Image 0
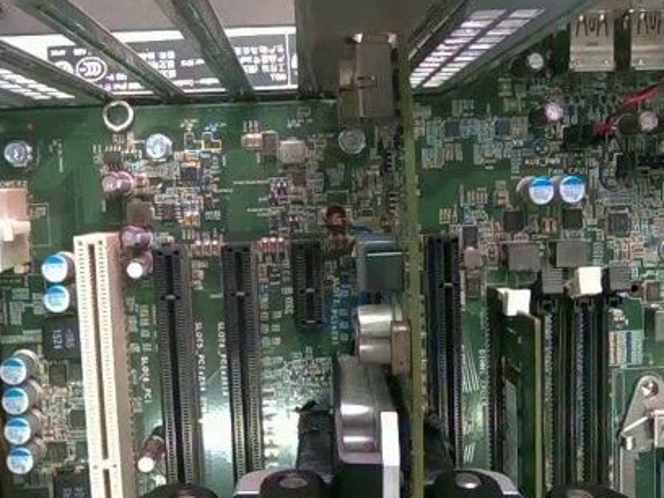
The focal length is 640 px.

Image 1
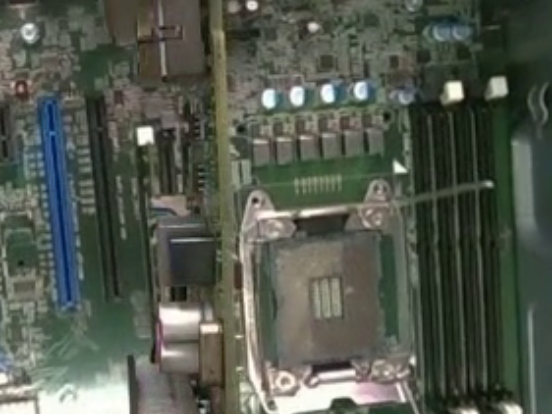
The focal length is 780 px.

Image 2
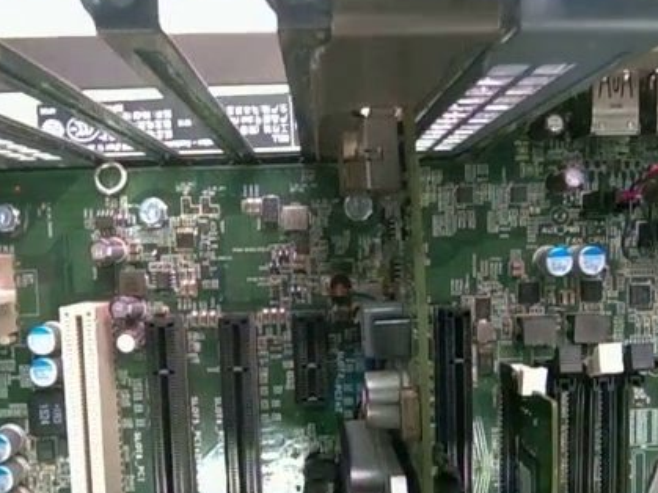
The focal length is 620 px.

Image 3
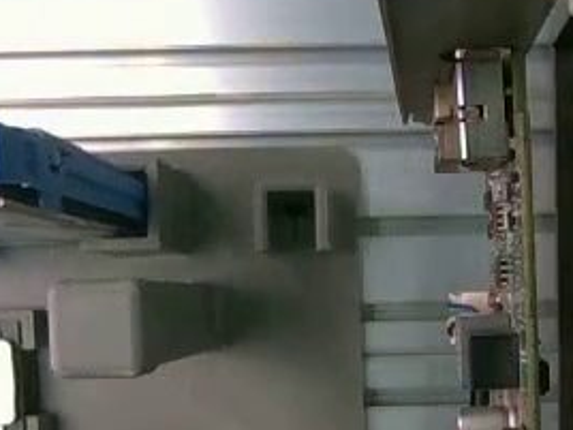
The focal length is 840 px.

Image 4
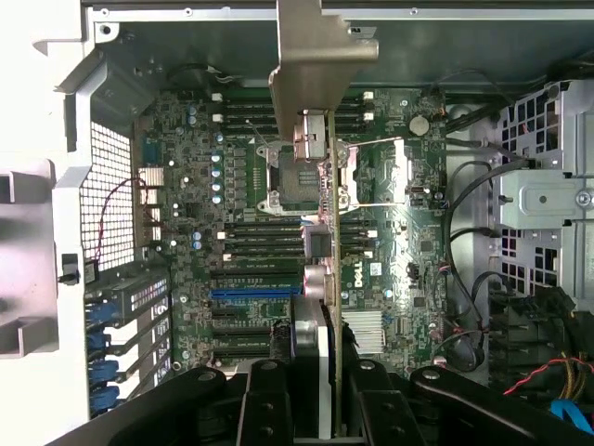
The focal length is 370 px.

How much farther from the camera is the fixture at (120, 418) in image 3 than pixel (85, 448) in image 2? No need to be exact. 9 inches
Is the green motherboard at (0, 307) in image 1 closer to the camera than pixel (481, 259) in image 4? yep
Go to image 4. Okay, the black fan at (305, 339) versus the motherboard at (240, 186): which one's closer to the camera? the black fan
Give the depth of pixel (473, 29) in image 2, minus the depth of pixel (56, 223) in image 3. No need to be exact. -9 inches
